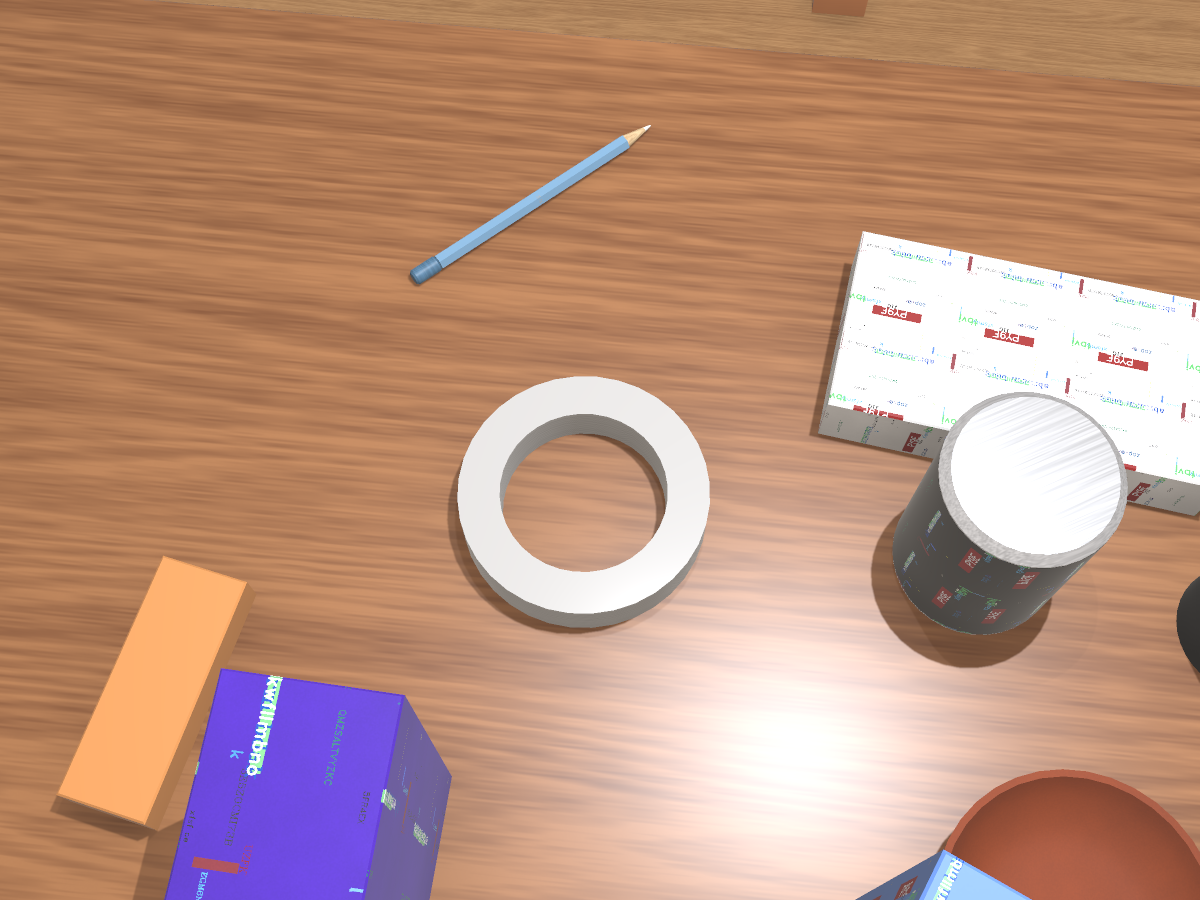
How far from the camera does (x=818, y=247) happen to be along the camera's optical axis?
74.6 cm

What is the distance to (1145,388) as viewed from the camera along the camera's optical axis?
2.221 feet

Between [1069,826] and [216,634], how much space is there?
37.6 cm

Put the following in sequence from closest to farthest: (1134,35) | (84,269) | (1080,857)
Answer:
(1080,857) → (84,269) → (1134,35)

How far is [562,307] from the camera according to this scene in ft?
2.41

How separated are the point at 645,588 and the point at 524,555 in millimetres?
56

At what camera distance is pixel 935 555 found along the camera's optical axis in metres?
0.62

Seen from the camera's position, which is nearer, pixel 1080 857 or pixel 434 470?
pixel 1080 857

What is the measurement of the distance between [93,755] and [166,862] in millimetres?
55

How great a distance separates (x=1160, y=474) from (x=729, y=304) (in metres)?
0.21

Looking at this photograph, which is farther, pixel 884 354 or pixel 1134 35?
pixel 1134 35

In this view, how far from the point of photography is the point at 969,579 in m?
0.61

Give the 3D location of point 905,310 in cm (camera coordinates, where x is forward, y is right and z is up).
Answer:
(69.2, 14.2, 6.5)

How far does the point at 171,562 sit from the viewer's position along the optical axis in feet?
2.18

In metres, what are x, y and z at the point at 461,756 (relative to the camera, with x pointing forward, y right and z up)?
(0.653, -0.061, -0.134)

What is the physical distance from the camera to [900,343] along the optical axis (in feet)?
2.25

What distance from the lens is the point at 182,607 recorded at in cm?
65.6

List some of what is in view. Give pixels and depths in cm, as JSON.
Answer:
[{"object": "can", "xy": [1008, 512], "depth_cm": 57.7}, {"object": "block", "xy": [158, 693], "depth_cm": 64.2}]
